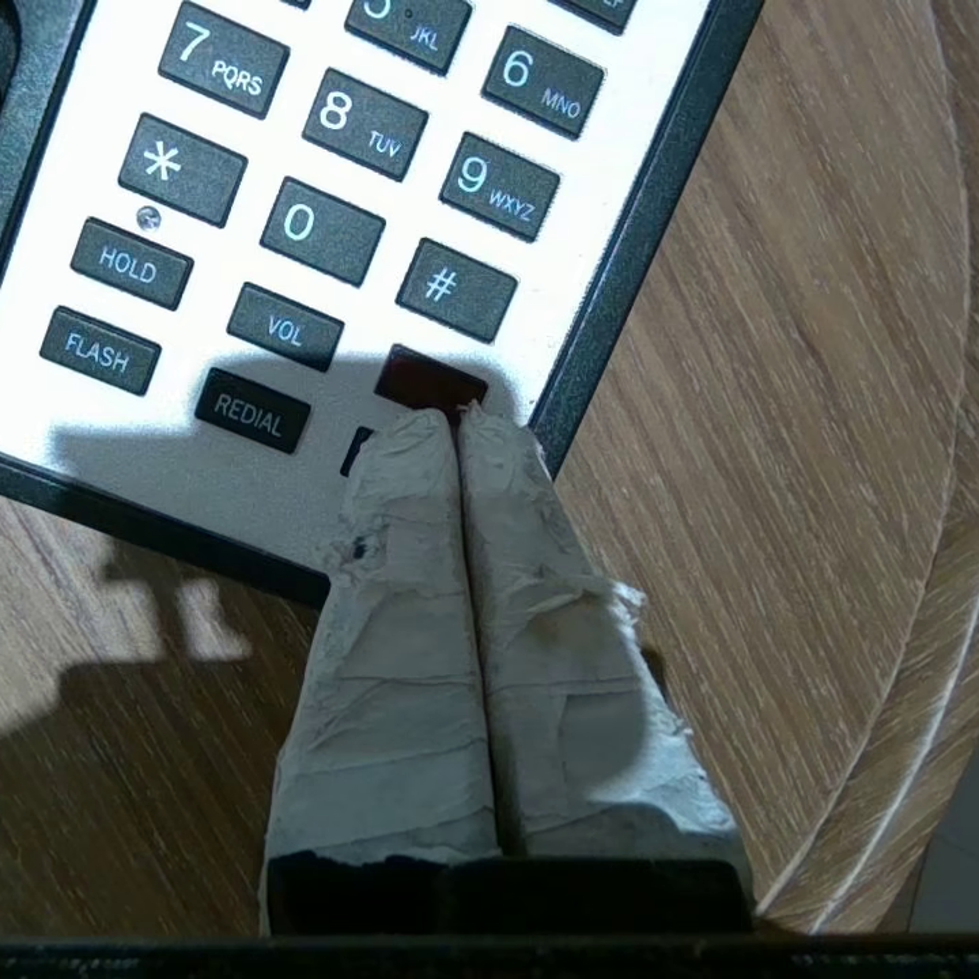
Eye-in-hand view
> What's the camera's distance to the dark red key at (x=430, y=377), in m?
That's 0.123 m.
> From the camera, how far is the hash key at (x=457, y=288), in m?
Somewhere near 0.121 m.
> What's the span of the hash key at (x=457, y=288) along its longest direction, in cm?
1.5 cm end to end.
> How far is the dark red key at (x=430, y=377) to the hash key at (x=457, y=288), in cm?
It comes to 1.3 cm.
